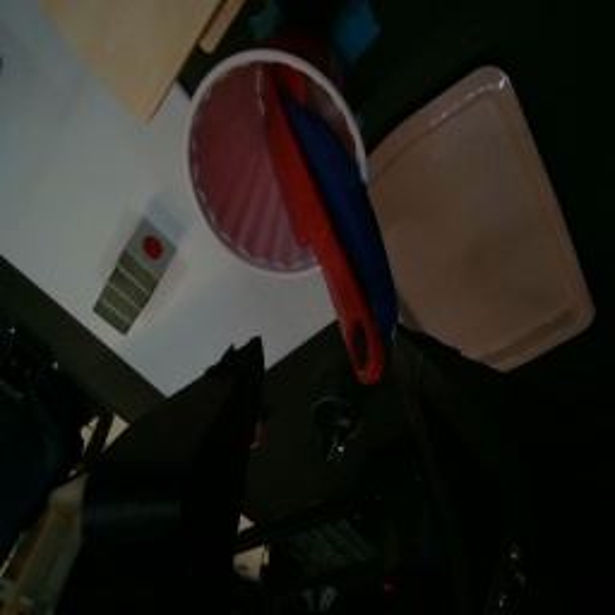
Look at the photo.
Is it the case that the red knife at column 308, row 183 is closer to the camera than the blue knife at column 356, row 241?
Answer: no
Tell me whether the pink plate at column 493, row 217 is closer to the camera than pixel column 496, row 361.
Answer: yes
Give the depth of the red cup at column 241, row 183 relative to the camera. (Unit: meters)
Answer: 0.242 meters
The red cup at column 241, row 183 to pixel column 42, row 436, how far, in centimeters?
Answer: 79.8 centimeters
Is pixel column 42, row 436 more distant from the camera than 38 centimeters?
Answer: yes
